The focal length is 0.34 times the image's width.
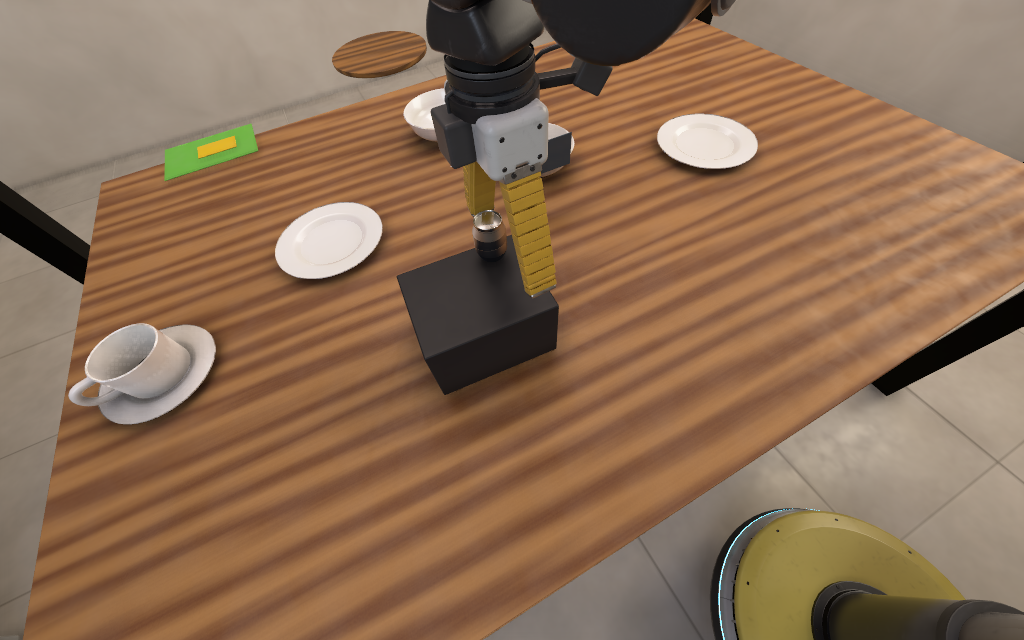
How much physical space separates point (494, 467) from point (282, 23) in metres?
2.885

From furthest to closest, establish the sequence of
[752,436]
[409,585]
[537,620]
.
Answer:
[537,620], [752,436], [409,585]

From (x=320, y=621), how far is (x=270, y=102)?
117.92 inches

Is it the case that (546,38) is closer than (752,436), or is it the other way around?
(752,436)

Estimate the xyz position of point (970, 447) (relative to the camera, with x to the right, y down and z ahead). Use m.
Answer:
(1.330, 0.370, 1.103)

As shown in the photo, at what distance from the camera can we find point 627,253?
59.7 centimetres

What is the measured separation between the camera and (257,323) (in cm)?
57.0

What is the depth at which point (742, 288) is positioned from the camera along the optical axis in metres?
0.545

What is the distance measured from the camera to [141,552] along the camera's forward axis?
0.409 metres

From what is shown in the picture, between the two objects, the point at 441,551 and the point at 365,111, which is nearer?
the point at 441,551

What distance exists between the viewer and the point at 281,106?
2.477 meters

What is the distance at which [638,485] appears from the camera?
412 mm

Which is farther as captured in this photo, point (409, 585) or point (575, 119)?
point (575, 119)

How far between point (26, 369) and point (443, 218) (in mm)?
1985

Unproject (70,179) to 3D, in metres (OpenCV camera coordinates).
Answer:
(-2.559, -0.814, 2.203)

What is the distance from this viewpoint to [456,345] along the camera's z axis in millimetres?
409

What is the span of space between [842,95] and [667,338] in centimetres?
75.1

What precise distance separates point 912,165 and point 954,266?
0.785 feet

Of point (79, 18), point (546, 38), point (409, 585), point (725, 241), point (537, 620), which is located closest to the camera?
point (409, 585)

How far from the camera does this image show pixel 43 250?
858mm

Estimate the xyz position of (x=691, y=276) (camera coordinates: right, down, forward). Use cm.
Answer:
(26.6, -6.4, 56.3)

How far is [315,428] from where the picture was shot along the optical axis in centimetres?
47.3

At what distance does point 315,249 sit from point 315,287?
0.082m
